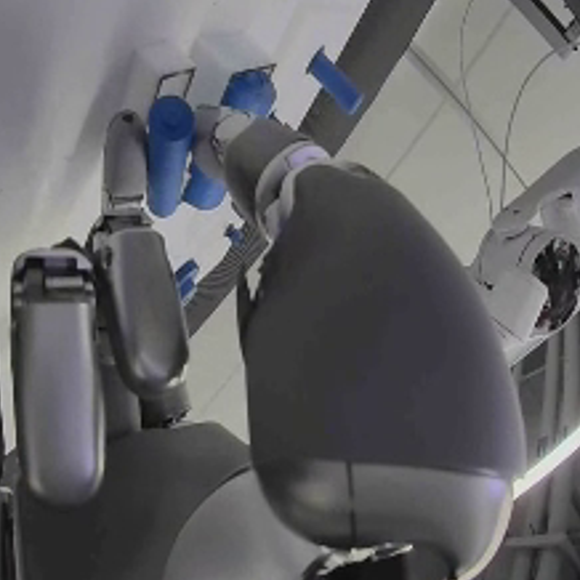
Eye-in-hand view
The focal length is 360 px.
**Question:** In the actual world, point column 33, row 174 is how far from point column 512, row 49?
**Answer:** ~166.0 centimetres

**Question:** 30 centimetres: is point column 83, row 192 farther than that from the camera? Yes or no?
**Answer:** no

**Question:** Point column 102, row 41 nearer to the lens than point column 376, row 131? Yes or no?
**Answer:** yes

**Question:** 9 centimetres — is point column 251, row 70 closer than that to the camera? Yes or no?
**Answer:** no

**Question:** I'd like the distance from the camera to point column 107, row 78.
**Answer:** ~9.5 centimetres

**Question:** Distance, point column 102, row 41 to point column 376, row 131?
**Answer:** ~170.3 centimetres

